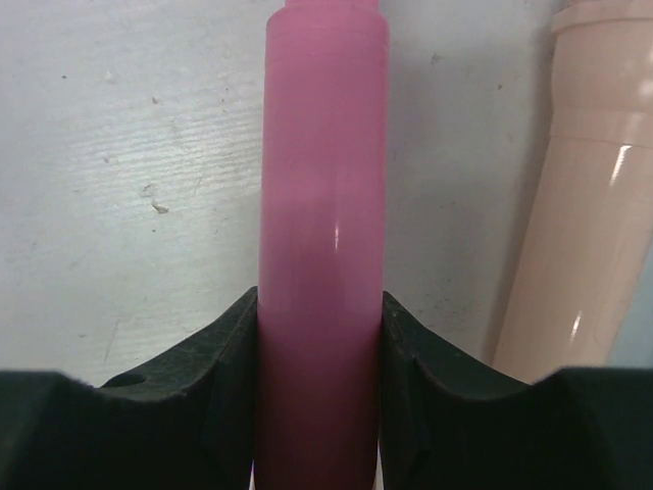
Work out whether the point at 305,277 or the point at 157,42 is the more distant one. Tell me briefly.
Looks like the point at 157,42.
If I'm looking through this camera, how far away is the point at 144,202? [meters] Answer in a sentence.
The camera is 0.155 meters from the point at 144,202.
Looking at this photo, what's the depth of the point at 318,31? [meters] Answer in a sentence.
I'd estimate 0.099 meters.
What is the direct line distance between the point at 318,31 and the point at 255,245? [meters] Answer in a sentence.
That's roughly 0.080 meters.
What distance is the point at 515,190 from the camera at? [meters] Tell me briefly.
Looks like 0.156 meters.
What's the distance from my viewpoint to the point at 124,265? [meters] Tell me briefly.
Roughly 0.160 meters from the viewpoint.
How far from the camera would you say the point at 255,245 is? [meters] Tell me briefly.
Around 0.159 meters.
